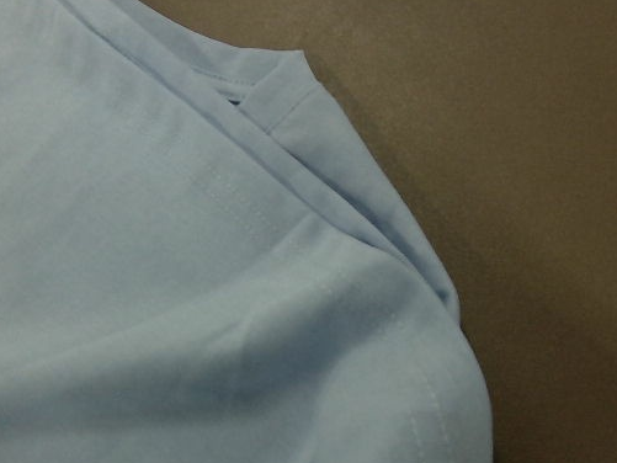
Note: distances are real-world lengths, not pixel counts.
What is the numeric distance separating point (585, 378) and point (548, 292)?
0.085 ft

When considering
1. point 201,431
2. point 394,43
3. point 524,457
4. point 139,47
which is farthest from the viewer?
point 139,47

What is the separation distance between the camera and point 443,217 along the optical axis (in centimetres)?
18.6

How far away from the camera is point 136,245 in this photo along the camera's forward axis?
207mm

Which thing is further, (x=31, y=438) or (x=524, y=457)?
(x=31, y=438)

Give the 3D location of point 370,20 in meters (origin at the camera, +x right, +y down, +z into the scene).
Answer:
(0.023, -0.081, 0.220)

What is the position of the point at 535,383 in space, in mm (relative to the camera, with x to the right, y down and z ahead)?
(64, 43, 163)

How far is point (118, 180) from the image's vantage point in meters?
0.219

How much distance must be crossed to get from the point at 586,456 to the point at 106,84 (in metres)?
0.217

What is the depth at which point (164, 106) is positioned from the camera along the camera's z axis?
226mm

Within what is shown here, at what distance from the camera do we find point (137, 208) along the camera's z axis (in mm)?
213

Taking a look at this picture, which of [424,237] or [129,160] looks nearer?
[424,237]

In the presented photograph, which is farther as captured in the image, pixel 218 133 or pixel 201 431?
pixel 218 133

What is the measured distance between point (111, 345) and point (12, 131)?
11.1cm

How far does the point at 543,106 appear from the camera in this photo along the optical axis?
0.192 m

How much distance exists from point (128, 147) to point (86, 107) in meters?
0.030

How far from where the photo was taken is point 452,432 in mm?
148

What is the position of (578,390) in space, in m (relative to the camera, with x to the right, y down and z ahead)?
(0.075, 0.044, 0.160)

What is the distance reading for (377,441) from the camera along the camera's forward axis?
0.491 feet

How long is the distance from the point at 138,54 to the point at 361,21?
0.093 meters

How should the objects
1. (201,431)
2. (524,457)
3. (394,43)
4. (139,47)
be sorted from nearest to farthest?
1. (524,457)
2. (201,431)
3. (394,43)
4. (139,47)

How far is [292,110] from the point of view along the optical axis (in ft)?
0.697
